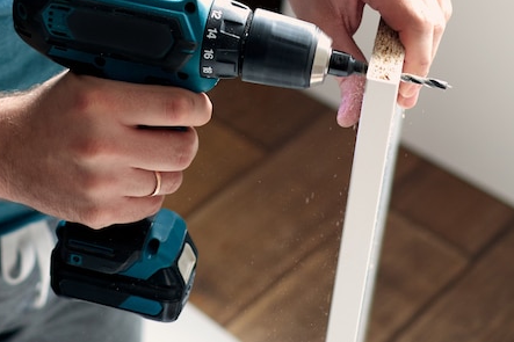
**Question:** Say the depth of the drill battery pack. (Unit: inches) Round it. Reply in plain English.
**Answer:** The distance between the lens and the drill battery pack is 37 inches.

**Question:** Say the depth of the drill bit. (Unit: inches) Round it. Reply in plain English.
**Answer:** The distance between the lens and the drill bit is 33 inches.

**Question:** Say the depth of the cordless drill. (Unit: inches) Round it. Reply in plain English.
**Answer:** The distance between the lens and the cordless drill is 32 inches.

**Question:** Say the depth of the point at (x=169, y=117). (Unit: inches) Round it. Reply in plain English.
**Answer:** The distance between the lens and the point at (x=169, y=117) is 32 inches.

**Question:** Say the depth of the point at (x=99, y=241). (Unit: inches) Round it. Reply in plain English.
**Answer:** The distance between the lens and the point at (x=99, y=241) is 37 inches.

**Question:** Say the depth of the point at (x=120, y=79). (Unit: inches) Round it. Reply in plain English.
**Answer:** The distance between the lens and the point at (x=120, y=79) is 33 inches.

**Question:** Any idea how far the drill bit @ (x=425, y=81) is from the cordless drill @ (x=159, y=56) in inches? Round it. Reply in plain English.
**Answer:** The segment joining the drill bit @ (x=425, y=81) and the cordless drill @ (x=159, y=56) has a length of 6 inches.

**Question:** Is distance camera to the point at (x=64, y=196) smaller than 70 inches?
**Answer:** yes

